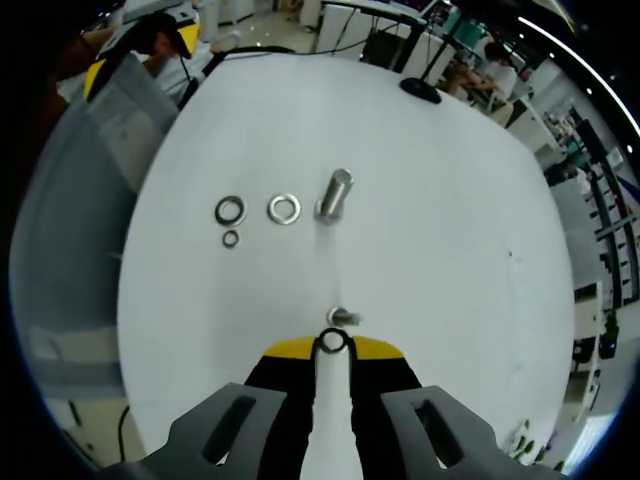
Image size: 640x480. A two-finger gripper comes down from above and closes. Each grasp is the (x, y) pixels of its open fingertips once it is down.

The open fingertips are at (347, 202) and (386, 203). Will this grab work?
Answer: No

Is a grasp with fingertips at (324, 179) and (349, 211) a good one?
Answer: Yes

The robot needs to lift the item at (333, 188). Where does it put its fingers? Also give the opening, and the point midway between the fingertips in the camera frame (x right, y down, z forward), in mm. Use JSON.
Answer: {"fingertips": [[312, 176], [359, 216]], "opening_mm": 59, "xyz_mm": [8, -45, 192]}

